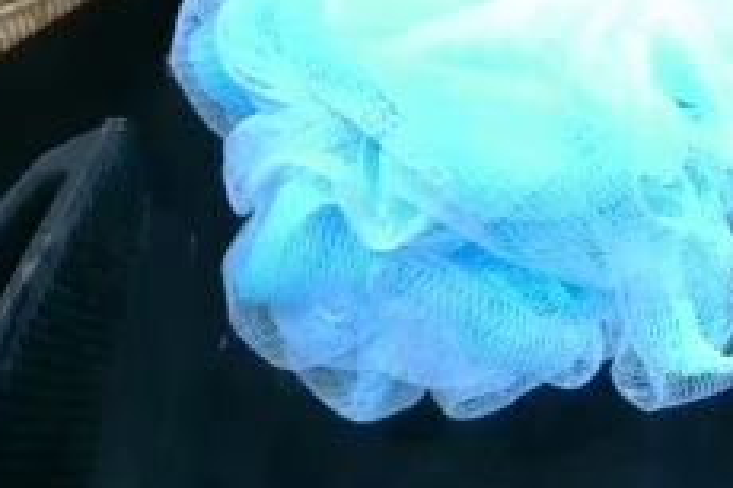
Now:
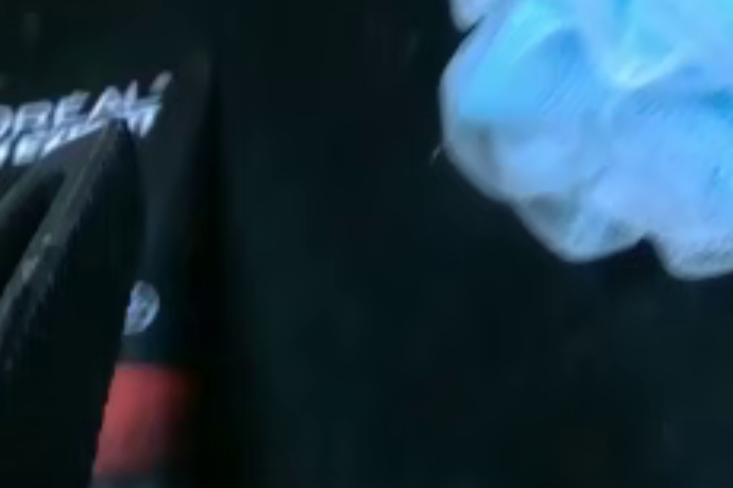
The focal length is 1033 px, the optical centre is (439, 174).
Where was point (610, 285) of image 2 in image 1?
[397, 450]
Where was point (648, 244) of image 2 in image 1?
[429, 395]
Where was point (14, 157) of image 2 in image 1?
out of view
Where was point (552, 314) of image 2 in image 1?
[348, 485]
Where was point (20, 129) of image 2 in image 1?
out of view
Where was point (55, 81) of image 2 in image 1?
out of view
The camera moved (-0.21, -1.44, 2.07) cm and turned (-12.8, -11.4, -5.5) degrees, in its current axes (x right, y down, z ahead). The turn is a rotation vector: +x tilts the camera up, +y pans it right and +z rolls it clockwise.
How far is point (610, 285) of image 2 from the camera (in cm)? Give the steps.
Same point in image 1: (397, 450)
Lens distortion: small
With the camera's turn undone = (397, 450) rotated by (12.8, 11.4, 5.5) degrees = (588, 219)
Parallax in y = 219 − 285 = -66 px
Pixels from centre = 219 − 174 = 45 px
Depth = (focal length × move down − pixels from centre × move ahead) ÷ parallax = (1033 × (-1.44) − 45 × 2.07) ÷ (-66) = (-1487.52 − 93.15) ÷ (-66) = -1580.67 ÷ (-66) = 23.9 cm
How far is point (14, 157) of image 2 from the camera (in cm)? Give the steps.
Same point in image 1: out of view, so can't triangulate
Depth ≈ 23.6 cm
